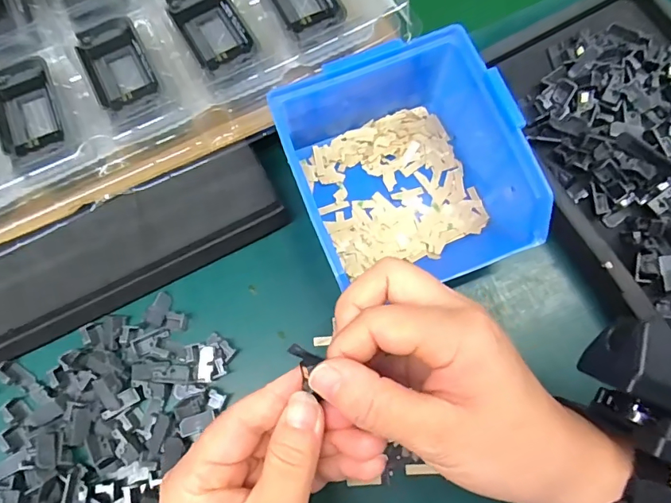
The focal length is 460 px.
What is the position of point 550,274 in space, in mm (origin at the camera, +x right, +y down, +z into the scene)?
(139, 15, 296)

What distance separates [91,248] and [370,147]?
186 millimetres

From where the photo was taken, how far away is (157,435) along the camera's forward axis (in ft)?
0.858

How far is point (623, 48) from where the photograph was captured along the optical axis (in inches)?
12.43

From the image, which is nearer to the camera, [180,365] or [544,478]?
[544,478]

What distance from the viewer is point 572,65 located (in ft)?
1.034

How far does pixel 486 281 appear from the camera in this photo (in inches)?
11.66

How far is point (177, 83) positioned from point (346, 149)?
0.112m

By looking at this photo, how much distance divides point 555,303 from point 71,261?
299mm

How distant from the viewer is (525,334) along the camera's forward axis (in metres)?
0.285

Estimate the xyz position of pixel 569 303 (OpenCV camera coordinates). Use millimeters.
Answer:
(150, 34, 292)

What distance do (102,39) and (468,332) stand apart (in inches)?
10.89

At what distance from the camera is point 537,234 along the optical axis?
260 millimetres

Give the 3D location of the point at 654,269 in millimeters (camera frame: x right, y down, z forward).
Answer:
(190, 11, 274)

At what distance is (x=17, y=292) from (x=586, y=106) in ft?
1.206

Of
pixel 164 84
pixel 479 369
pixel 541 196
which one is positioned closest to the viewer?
pixel 479 369

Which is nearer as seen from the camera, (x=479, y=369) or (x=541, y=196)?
(x=479, y=369)

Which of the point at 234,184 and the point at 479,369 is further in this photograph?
the point at 234,184

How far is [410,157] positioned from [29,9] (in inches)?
10.24

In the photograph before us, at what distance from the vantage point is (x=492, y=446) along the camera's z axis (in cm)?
16.7

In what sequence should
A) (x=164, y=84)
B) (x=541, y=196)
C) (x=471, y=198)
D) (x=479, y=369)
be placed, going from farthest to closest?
(x=471, y=198) > (x=164, y=84) > (x=541, y=196) > (x=479, y=369)

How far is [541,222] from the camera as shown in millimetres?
256

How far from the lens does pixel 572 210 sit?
0.285 meters
